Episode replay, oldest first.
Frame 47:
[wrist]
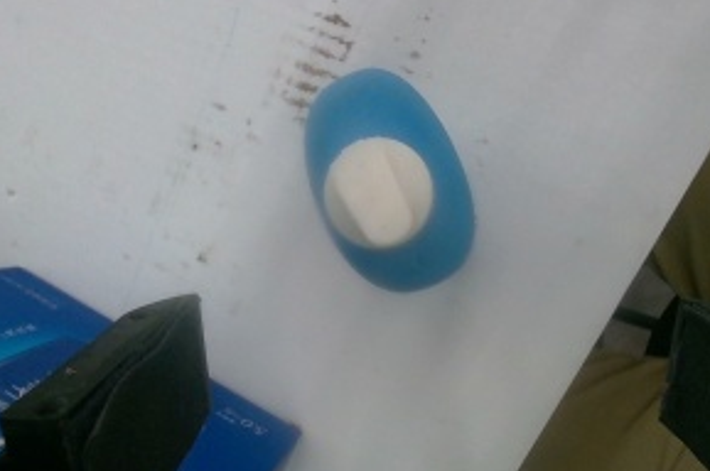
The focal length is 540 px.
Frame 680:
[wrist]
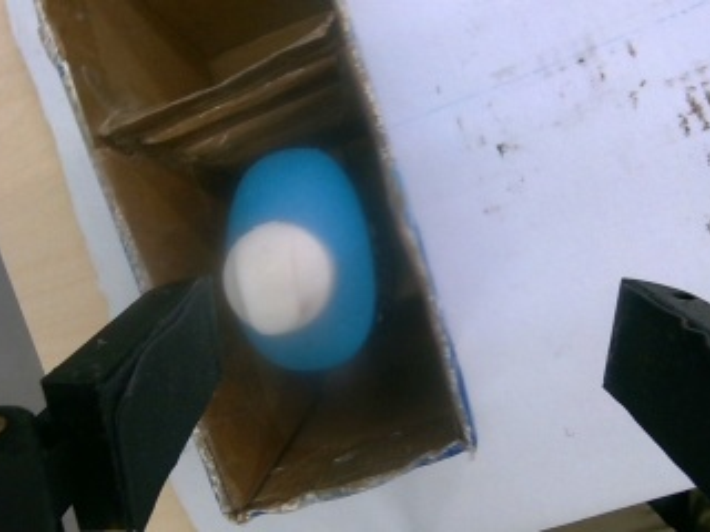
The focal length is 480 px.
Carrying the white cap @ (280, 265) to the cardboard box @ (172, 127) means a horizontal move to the left in the frame.
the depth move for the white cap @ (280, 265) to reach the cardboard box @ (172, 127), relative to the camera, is farther
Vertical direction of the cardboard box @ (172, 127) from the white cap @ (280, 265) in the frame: up
